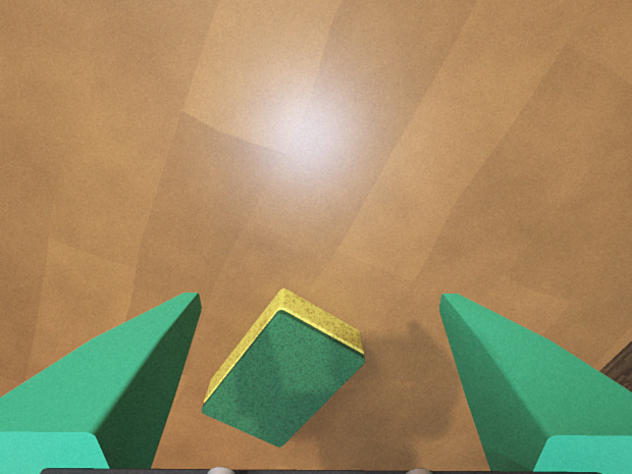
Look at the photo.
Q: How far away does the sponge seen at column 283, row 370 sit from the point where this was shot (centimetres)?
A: roughly 22.7 cm
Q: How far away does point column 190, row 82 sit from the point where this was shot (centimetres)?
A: roughly 18.3 cm
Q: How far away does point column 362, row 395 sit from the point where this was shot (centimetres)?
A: roughly 27.7 cm
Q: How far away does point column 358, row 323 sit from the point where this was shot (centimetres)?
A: roughly 24.8 cm
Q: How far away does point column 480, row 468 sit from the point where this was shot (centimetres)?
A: roughly 31.5 cm
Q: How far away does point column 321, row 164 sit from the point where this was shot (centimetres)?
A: roughly 20.2 cm
